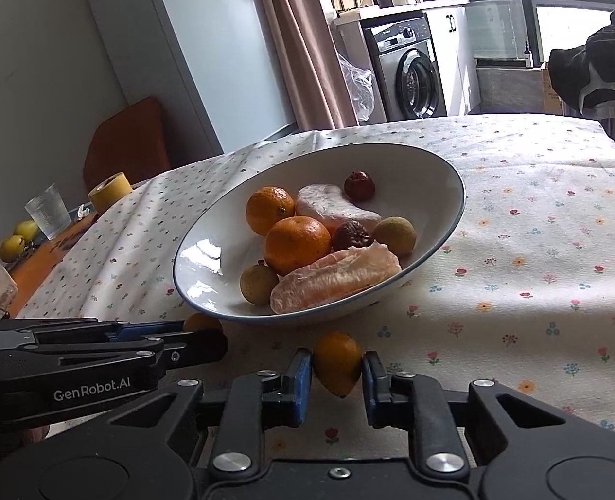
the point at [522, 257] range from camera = 7.6 in.
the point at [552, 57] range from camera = 31.3 in.
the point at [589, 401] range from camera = 4.4 in.
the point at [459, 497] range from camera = 1.7 in.
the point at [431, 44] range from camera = 68.8 in.
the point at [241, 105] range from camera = 42.9 in.
